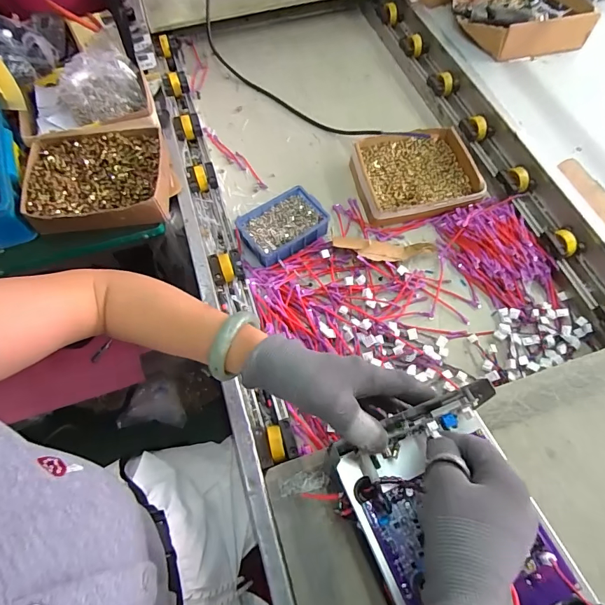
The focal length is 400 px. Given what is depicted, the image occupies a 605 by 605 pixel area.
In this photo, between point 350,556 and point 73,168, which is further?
point 73,168

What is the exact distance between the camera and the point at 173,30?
1.006 metres

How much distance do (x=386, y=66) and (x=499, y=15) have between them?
25.9 centimetres

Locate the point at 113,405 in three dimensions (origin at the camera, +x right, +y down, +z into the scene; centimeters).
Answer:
(-58.7, 31.8, 123.4)

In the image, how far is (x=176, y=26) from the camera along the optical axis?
995 millimetres

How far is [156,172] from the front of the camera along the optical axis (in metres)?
0.671

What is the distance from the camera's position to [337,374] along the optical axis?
0.335m

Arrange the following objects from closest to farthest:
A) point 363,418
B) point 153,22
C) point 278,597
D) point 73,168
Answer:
point 363,418, point 278,597, point 73,168, point 153,22

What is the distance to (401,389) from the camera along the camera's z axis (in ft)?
1.171

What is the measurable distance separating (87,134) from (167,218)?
8.32 inches

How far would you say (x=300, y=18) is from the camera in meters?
1.128

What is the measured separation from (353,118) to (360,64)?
135 millimetres

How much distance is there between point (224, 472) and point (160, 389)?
74.6cm

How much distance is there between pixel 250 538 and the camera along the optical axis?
601 mm

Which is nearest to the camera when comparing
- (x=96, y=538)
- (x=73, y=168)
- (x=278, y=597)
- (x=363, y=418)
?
(x=96, y=538)

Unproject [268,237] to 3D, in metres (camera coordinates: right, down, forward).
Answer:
(-0.061, -0.118, 0.715)

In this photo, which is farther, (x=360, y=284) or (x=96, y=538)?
(x=360, y=284)

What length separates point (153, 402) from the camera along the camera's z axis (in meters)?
1.249

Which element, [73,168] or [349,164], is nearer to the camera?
[73,168]

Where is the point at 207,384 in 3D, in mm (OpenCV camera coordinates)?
(-301, 261, 1264)

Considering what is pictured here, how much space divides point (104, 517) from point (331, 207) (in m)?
0.645

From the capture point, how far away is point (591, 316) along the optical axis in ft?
2.057

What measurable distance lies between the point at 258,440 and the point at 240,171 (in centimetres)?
56.4
